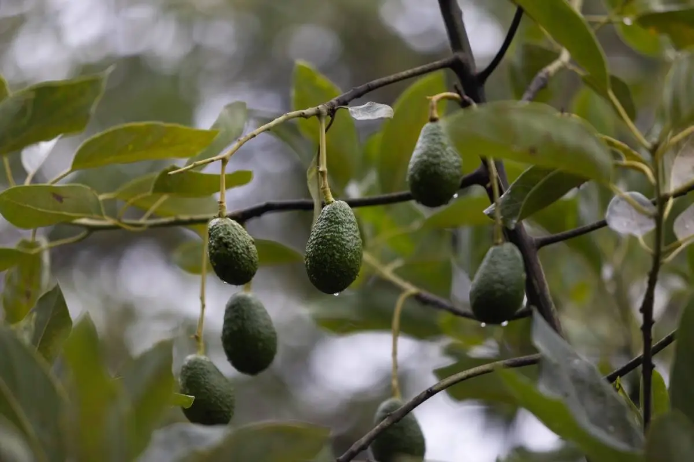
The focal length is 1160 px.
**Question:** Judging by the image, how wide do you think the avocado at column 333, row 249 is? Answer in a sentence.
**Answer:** Width-wise, the avocado at column 333, row 249 comes in at 5.5 centimetres.

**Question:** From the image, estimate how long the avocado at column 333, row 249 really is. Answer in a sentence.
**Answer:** The true length of the avocado at column 333, row 249, not its pixel size, is 9.1 centimetres.

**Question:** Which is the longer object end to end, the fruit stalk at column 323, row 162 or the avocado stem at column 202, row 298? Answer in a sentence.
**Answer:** Regardless of how they appear in the image, the bigger of the fruit stalk at column 323, row 162 and the avocado stem at column 202, row 298 is the avocado stem.

